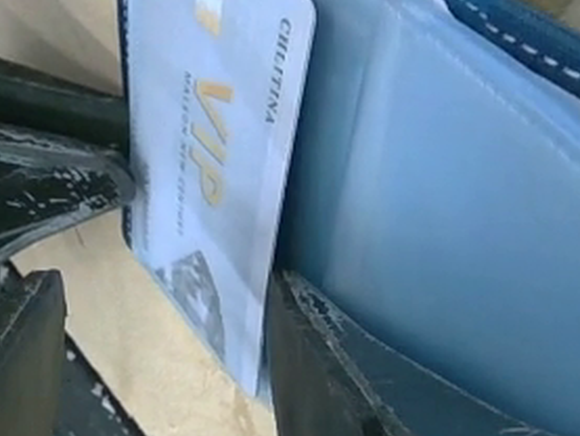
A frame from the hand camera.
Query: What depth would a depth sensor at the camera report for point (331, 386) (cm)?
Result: 9.4 cm.
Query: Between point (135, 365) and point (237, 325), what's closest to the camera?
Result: Point (237, 325).
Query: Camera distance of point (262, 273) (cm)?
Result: 14.5 cm.
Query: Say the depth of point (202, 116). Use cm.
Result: 14.7 cm.
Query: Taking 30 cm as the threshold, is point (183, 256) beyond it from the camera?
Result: No.
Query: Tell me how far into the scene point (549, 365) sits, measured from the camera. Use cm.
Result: 10.4 cm.
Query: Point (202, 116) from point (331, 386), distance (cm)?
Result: 6.8 cm.
